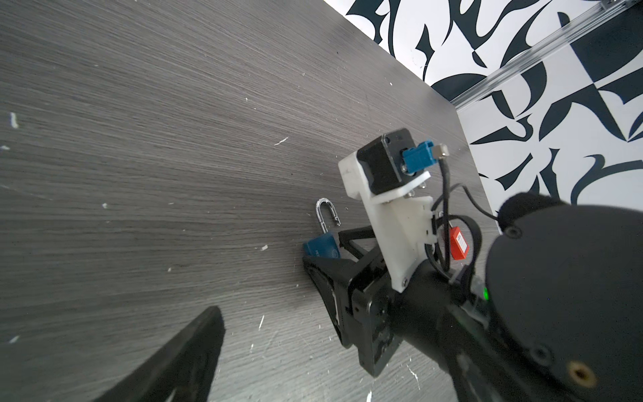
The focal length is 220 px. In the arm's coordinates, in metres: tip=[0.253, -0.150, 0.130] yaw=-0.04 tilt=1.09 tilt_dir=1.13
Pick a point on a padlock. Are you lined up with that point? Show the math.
Padlock: pixel (322, 246)
Where the gripper would land if lowered straight down: (236, 322)
Offset right in the picture ≈ 0.069 m
Offset up in the picture ≈ 0.064 m
Picture right, in the arm's axes = (cos(yaw), sin(yaw)) = (cos(-0.04), sin(-0.04)) = (0.999, -0.040)
Picture up, in the arm's axes = (-sin(yaw), cos(yaw)) = (0.040, 0.999)
Move = offset right × picture right + offset up × picture up = 0.069 × (0.999, -0.040) + 0.064 × (0.040, 0.999) = (0.071, 0.061) m
New position = tip + move = (0.253, -0.150) + (0.071, 0.061) = (0.324, -0.089) m
Length of the move = √(0.071² + 0.061²) = 0.094 m
Lined up (within 0.02 m)? 0.094 ≥ 0.02, so no
